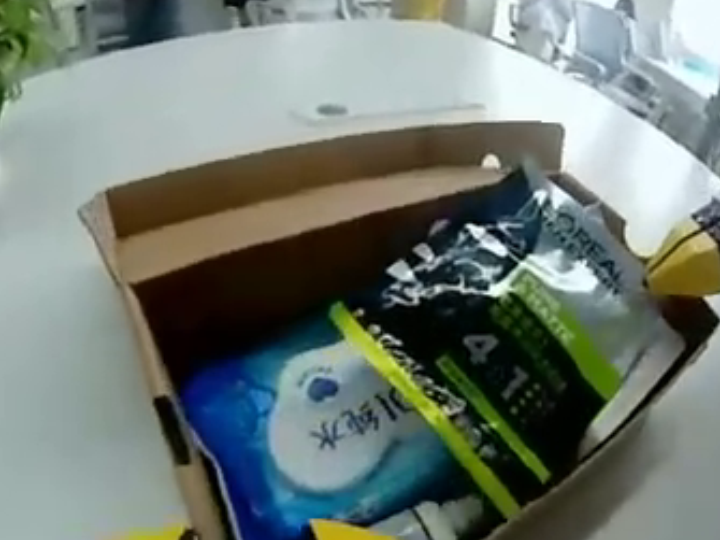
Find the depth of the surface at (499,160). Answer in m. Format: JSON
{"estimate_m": 0.362}
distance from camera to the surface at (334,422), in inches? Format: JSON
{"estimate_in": 8.0}
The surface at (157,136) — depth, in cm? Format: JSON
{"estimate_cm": 48.6}
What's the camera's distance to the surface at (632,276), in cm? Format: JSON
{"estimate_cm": 22.6}
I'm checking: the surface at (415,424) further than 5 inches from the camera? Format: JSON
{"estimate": true}
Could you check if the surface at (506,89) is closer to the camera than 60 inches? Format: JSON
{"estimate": true}
